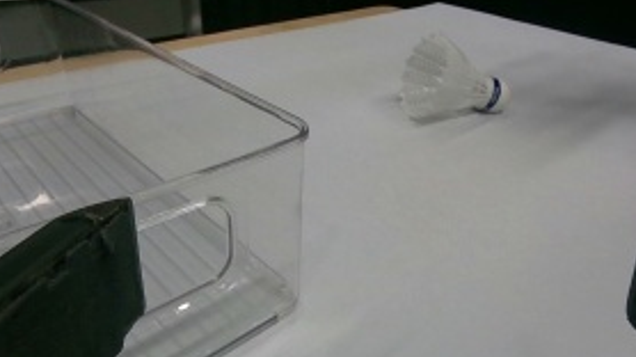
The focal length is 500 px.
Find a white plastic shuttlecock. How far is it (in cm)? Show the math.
Position in the image: (444, 85)
Edge pixels: (429, 116), (470, 64)
Span in pixels = √((470 − 429)² + (116 − 64)²) = 66 px
Real span ≈ 4.7 cm
Distance from the camera = focal length × real span ÷ span in pixels = 500 × 4.7 ÷ 66 = 35.6 cm
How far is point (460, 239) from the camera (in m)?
0.249
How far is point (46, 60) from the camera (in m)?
0.335
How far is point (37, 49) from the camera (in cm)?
32.6
